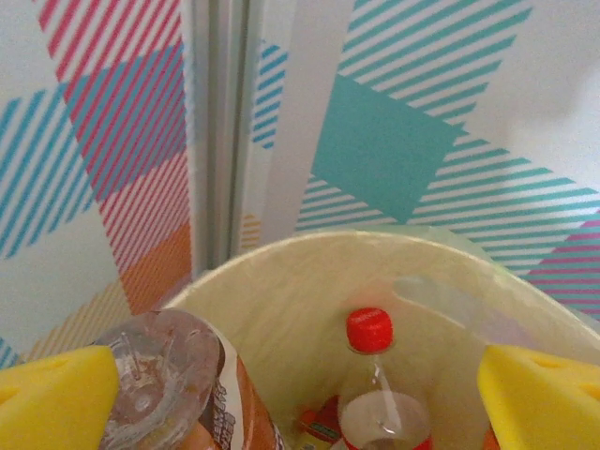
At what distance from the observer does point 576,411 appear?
0.063 metres

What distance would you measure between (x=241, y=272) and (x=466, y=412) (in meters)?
0.190

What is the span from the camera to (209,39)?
9.48 inches

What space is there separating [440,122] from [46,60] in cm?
21.5

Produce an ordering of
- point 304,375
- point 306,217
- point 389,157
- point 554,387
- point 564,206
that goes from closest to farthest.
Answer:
point 554,387, point 564,206, point 389,157, point 304,375, point 306,217

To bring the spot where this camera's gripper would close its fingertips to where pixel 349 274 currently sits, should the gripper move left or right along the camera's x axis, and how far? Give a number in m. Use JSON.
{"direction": "right", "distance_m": 0.032}

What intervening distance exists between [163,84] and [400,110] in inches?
6.20

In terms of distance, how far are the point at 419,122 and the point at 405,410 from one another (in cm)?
19.4

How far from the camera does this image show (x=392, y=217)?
0.939 feet

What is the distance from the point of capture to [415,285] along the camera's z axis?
23.0 cm

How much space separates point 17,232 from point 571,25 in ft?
0.995

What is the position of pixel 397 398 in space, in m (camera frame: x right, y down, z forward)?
(0.073, 0.123, 0.260)

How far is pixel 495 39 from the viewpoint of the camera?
186 millimetres

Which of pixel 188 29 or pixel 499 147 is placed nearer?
pixel 499 147

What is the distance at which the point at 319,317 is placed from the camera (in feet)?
0.822

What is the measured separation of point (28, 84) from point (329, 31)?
0.549ft

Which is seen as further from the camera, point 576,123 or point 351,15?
point 351,15

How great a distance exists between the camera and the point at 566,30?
170mm

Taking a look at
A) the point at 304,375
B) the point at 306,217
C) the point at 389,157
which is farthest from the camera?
the point at 306,217

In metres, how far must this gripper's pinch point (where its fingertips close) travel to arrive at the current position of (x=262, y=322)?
0.136

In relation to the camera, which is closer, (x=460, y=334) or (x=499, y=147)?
(x=499, y=147)

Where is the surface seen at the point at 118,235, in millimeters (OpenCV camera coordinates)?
(-137, 7, 286)

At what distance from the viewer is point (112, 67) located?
205 mm

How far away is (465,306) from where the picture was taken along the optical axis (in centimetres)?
22.2

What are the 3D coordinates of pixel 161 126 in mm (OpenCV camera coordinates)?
(-96, -72, 264)

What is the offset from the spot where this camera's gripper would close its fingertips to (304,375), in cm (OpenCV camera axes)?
(0.7, 8.8, 21.0)

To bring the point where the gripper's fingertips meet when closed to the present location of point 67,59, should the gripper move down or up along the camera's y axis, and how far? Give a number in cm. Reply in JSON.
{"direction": "up", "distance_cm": 11.8}
